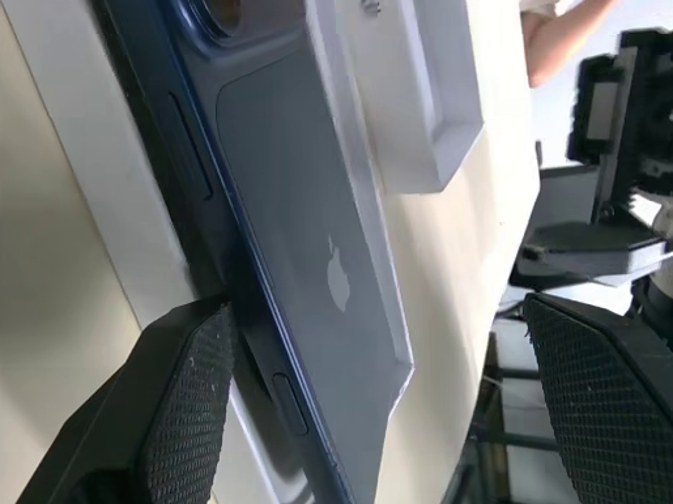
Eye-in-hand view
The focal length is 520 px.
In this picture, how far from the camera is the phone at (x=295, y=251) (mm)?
112mm.
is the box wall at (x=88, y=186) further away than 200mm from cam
No.
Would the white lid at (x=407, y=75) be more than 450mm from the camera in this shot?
No.
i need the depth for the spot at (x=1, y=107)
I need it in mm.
89mm.
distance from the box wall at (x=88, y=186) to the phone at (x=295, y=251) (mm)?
44mm.
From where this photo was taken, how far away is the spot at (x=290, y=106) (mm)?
122mm.
